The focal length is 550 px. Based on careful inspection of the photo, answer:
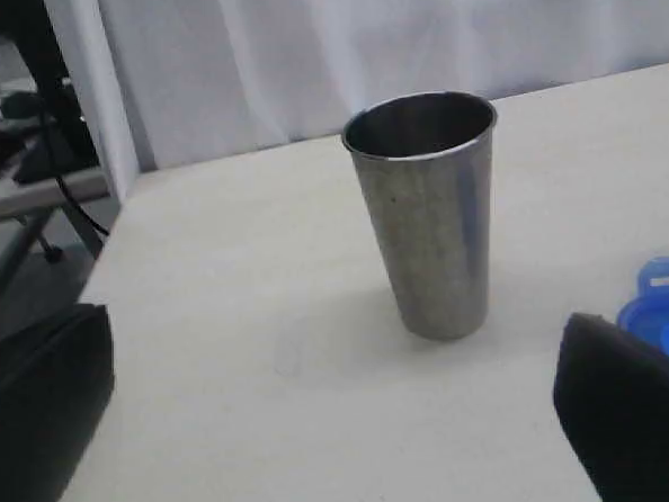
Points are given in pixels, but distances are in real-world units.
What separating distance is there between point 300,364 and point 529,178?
0.276m

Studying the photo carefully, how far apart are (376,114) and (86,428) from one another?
285mm

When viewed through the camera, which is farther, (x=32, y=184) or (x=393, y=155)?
(x=32, y=184)

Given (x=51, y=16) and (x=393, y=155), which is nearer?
(x=393, y=155)

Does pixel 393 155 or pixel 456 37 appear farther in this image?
pixel 456 37

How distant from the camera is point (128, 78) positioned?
0.619m

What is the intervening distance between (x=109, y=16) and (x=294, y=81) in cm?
20.3

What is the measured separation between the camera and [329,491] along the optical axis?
0.300 m

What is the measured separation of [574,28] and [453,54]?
0.458 ft

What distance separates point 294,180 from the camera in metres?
0.598

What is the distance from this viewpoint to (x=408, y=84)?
25.64 inches

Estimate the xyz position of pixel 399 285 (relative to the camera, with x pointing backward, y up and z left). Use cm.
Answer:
(-35.5, -2.2, -4.1)

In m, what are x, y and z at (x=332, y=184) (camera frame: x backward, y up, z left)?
(-0.572, 0.070, 0.002)

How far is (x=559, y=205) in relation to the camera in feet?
1.505

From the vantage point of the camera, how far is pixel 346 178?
0.578 m

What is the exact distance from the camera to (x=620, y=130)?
1.760ft

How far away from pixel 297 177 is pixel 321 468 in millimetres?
356

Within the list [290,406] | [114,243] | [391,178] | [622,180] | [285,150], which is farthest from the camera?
[285,150]

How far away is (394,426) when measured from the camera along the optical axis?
0.323m

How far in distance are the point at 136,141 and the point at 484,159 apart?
0.493 m

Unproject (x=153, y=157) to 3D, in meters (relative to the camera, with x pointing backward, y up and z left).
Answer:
(-0.678, 0.115, 0.220)

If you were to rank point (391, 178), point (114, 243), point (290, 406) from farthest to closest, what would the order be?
point (114, 243) > point (290, 406) > point (391, 178)

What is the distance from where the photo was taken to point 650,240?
39.9 cm
